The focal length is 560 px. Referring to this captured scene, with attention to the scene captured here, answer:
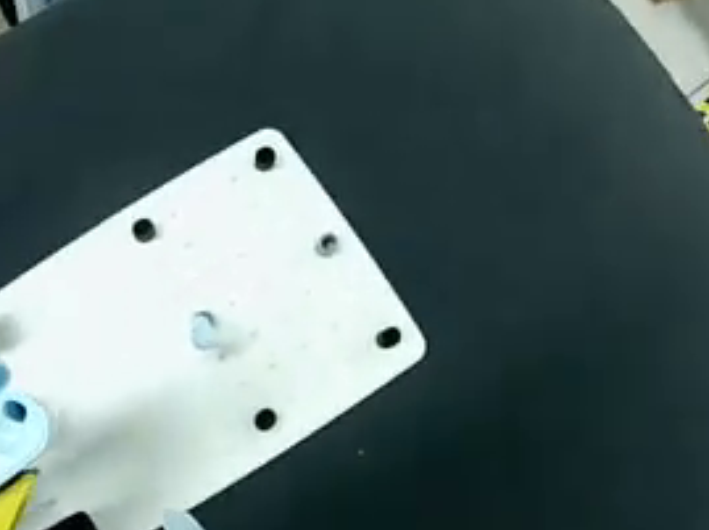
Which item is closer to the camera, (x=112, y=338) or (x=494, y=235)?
(x=112, y=338)

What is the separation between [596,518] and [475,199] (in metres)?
0.22

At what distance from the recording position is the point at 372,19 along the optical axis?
0.37 metres

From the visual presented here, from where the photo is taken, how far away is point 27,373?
0.26 meters

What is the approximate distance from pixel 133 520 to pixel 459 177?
0.28m

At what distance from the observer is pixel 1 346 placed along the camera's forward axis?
0.843ft

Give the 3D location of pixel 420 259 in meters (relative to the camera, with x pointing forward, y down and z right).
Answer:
(0.332, -0.004, 0.040)

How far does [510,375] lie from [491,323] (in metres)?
0.03

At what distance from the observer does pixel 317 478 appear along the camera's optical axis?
0.943 ft

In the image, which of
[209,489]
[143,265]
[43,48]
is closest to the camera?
[209,489]

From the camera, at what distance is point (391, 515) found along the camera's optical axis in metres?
0.29

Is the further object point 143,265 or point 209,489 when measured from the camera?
point 143,265

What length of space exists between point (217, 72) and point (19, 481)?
27.5cm

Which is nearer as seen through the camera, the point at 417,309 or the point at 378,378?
the point at 378,378

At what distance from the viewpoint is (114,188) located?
0.992 ft

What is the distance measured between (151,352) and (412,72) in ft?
0.82

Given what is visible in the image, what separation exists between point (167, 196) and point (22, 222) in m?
0.09

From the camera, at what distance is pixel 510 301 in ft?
1.12

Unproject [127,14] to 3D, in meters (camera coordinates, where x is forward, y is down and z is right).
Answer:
(0.338, -0.180, -0.142)

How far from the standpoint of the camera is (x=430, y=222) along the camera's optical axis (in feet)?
1.11

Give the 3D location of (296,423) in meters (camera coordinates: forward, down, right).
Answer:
(0.284, 0.083, -0.029)

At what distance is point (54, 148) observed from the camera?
0.30 meters

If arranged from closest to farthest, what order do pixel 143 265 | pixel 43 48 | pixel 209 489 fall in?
pixel 209 489, pixel 143 265, pixel 43 48
